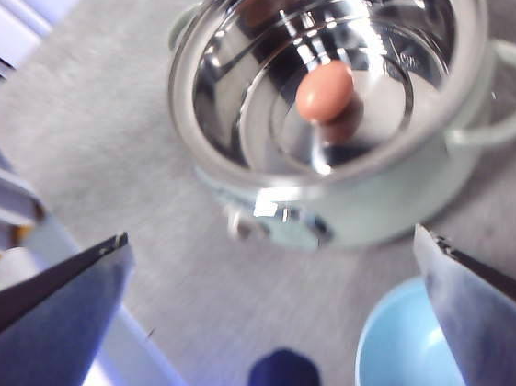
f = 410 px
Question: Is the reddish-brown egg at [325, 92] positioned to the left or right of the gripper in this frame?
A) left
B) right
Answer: B

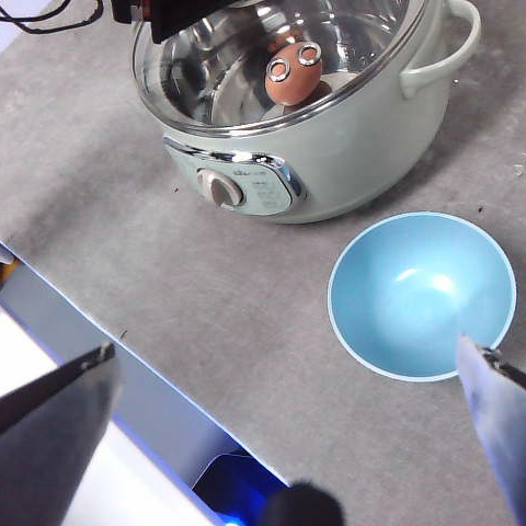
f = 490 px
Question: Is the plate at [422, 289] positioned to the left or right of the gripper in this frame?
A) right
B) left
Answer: A

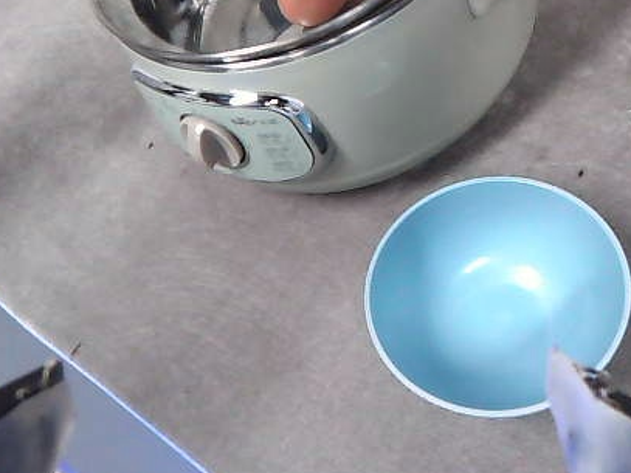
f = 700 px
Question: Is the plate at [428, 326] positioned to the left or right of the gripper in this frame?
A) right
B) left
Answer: A

